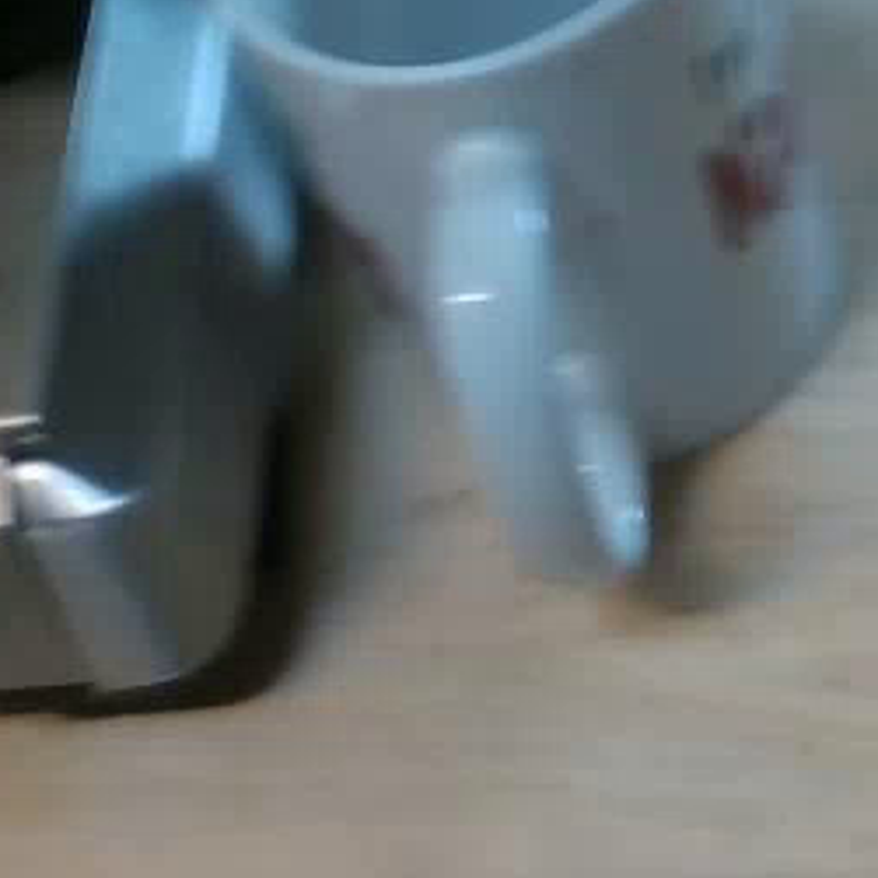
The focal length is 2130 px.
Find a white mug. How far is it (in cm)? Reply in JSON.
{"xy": [522, 68], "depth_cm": 29.5}
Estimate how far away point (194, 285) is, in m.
0.355
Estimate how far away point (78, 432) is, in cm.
33.4
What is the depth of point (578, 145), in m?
0.308
